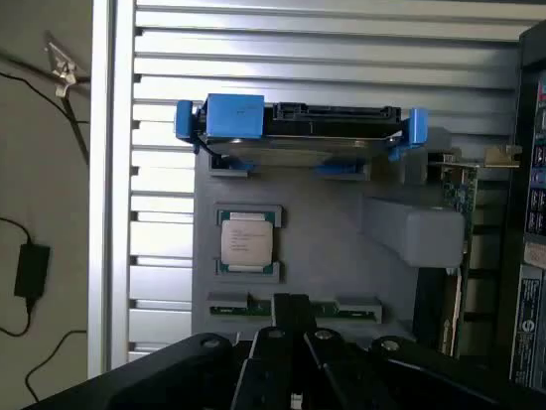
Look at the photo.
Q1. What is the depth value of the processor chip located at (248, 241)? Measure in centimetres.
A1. 32.4

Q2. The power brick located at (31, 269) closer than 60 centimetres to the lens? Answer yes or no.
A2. no

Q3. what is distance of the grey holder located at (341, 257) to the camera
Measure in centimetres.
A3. 34.1

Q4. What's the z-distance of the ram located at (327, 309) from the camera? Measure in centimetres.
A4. 33.2

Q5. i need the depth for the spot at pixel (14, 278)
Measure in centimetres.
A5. 123.3

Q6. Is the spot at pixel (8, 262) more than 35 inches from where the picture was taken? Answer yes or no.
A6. yes

